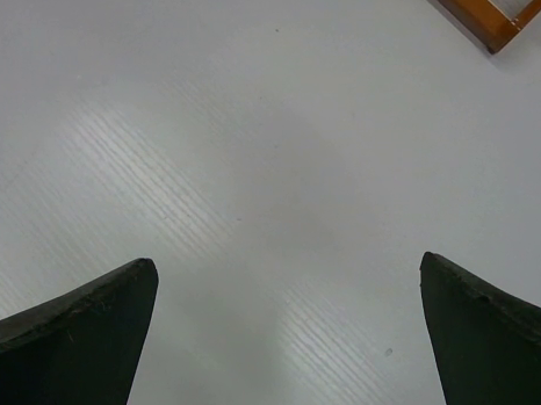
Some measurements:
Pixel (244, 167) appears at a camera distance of 0.333 m.
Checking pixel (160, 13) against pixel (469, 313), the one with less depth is pixel (469, 313).
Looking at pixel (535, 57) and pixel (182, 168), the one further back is pixel (535, 57).
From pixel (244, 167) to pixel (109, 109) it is 0.104 m.
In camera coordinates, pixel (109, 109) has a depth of 0.334 m.
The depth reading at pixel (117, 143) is 0.328 m.
